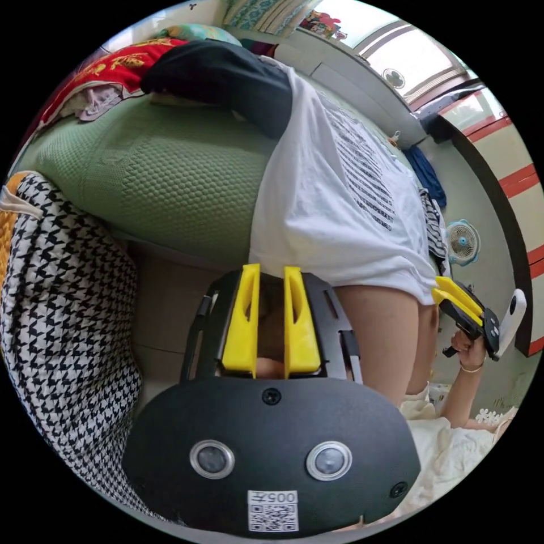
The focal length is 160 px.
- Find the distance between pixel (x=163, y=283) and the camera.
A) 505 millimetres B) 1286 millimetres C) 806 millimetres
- A) 505 millimetres
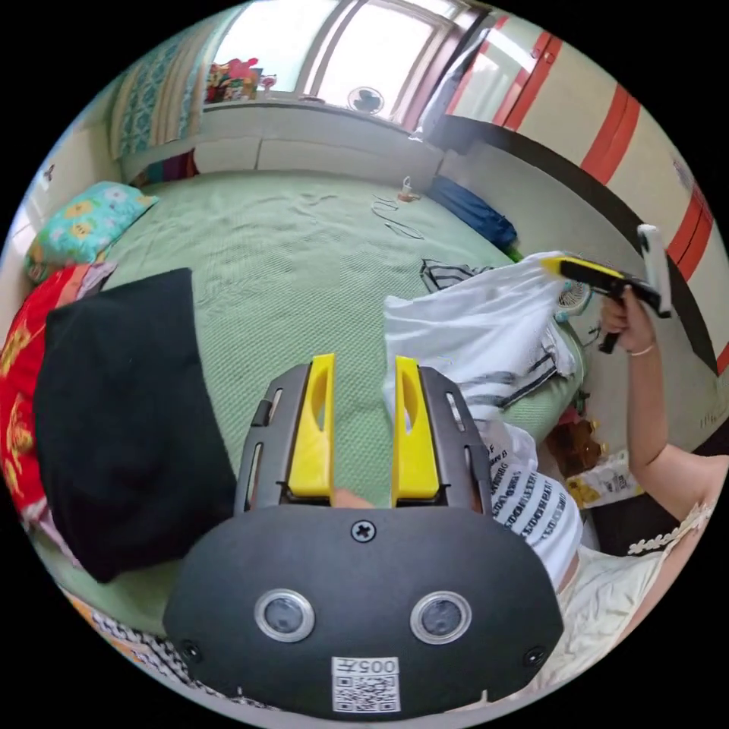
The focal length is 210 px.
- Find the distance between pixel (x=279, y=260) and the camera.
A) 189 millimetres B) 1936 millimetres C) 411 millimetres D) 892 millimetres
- C) 411 millimetres
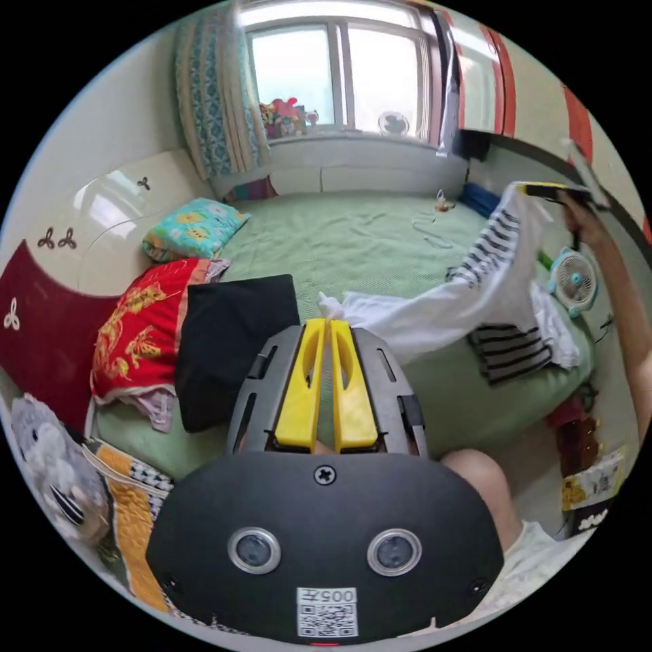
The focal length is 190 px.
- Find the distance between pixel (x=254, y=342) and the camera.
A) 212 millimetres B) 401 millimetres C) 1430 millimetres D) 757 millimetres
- B) 401 millimetres
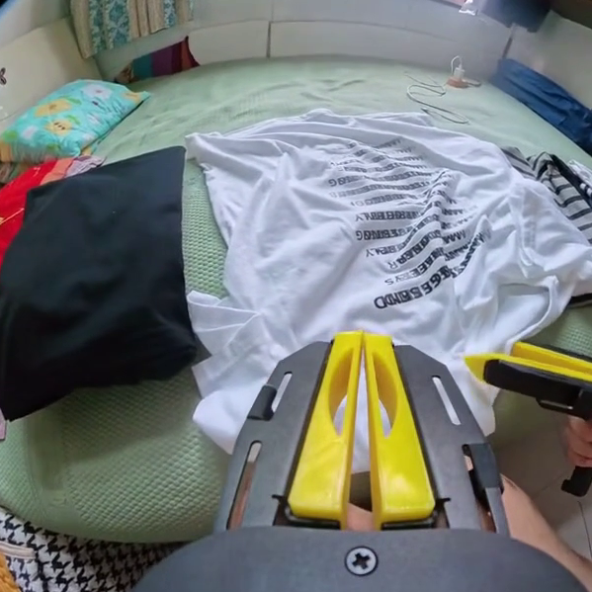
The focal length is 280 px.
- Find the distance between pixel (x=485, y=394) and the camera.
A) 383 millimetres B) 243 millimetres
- B) 243 millimetres
